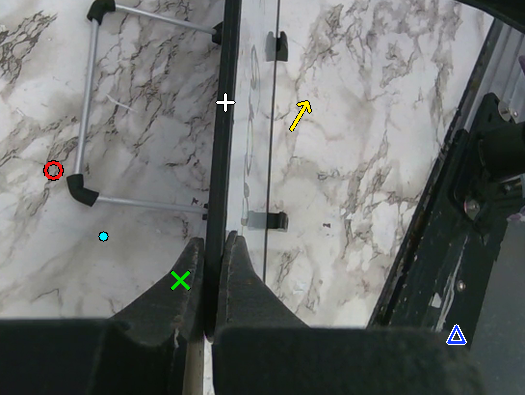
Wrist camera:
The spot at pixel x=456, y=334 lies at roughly 47.5 cm from the camera.
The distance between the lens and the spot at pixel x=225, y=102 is 13.3 cm.
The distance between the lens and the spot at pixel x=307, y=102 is 41.0 cm.
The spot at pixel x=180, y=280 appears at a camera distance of 9.8 cm.
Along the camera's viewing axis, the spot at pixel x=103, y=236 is 28.1 cm out.
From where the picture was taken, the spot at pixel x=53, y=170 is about 26.9 cm away.
